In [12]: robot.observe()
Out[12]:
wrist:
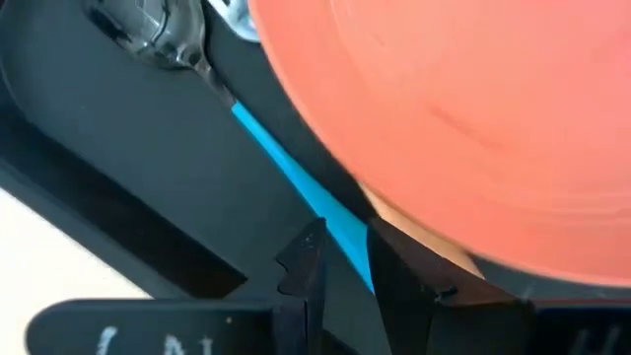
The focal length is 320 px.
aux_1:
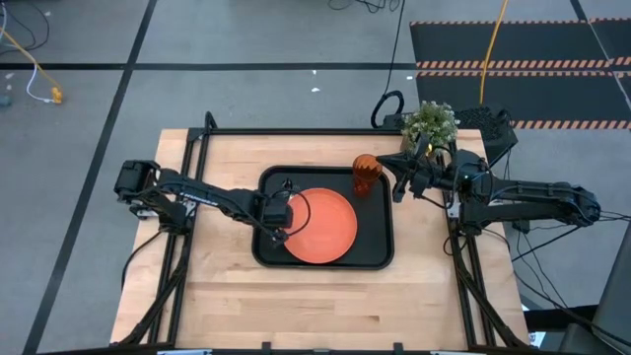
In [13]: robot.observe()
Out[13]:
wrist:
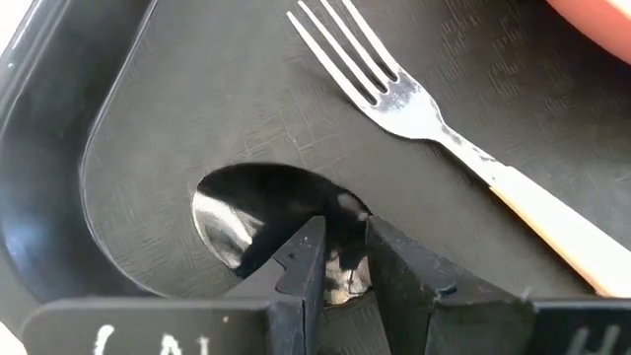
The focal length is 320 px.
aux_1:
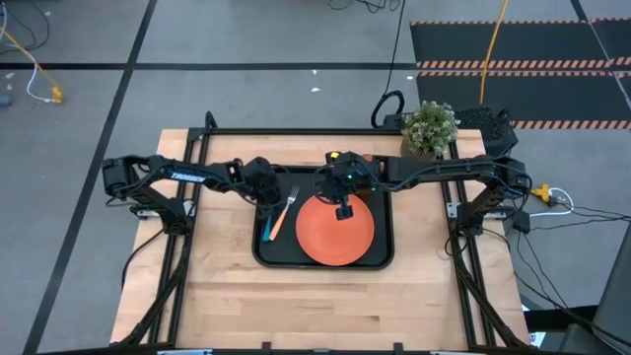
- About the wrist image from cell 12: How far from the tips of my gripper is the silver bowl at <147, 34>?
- about 12.0cm
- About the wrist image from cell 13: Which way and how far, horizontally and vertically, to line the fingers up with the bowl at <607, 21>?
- 8.3cm right, 6.9cm up
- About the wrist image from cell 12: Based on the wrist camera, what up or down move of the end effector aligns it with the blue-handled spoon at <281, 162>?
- 1.6cm up
